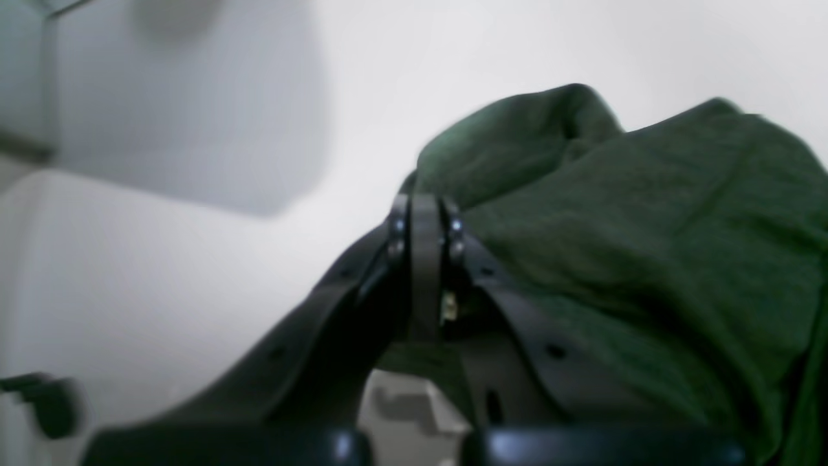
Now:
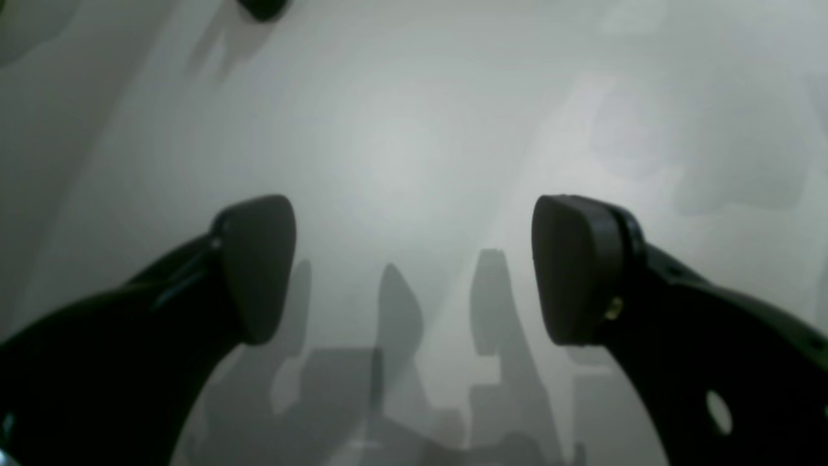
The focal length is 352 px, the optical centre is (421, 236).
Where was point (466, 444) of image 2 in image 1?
out of view
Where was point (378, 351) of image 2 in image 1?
out of view
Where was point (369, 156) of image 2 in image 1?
out of view
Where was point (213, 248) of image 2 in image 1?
on the gripper
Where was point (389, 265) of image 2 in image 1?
out of view
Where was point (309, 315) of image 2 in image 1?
out of view
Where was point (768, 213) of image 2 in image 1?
out of view
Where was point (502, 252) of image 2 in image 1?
out of view
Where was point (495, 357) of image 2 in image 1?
out of view
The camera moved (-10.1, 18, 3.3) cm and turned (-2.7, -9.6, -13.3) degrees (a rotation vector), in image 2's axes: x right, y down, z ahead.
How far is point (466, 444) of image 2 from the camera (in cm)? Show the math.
In image 1: out of view, so can't triangulate
Estimated depth ≈ 15.9 cm
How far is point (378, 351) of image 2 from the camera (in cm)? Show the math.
In image 1: out of view, so can't triangulate
Estimated depth ≈ 17.5 cm
